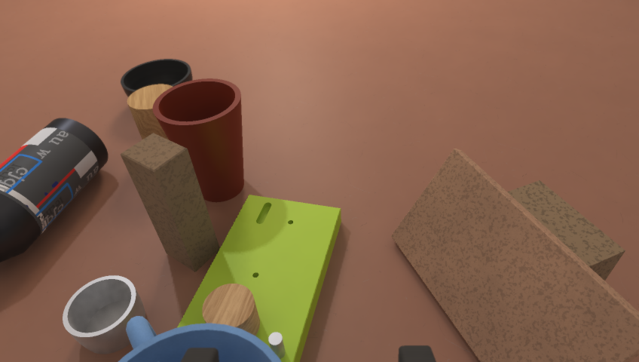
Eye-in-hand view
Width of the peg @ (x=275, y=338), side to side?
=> 0.8 cm
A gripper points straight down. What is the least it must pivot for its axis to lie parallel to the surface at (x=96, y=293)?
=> 2°
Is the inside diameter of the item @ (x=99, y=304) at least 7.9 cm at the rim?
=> no
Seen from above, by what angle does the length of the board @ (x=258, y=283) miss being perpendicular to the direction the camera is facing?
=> 75°
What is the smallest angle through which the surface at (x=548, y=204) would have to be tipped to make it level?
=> 0°
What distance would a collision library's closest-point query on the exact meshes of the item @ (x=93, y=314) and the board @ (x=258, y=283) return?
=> 2.9 cm
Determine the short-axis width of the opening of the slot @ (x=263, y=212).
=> 0.6 cm
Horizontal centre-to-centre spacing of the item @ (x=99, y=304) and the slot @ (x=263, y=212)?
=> 12.5 cm
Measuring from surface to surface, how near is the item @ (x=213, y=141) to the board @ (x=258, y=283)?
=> 1.9 cm
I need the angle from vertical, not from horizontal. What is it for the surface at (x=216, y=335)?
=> 0°
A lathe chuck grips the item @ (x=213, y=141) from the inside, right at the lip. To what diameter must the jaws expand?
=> 5.7 cm
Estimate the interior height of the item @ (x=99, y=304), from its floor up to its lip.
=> 2.3 cm
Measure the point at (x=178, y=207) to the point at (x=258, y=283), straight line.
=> 7.2 cm
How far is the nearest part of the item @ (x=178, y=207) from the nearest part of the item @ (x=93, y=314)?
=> 3.7 cm
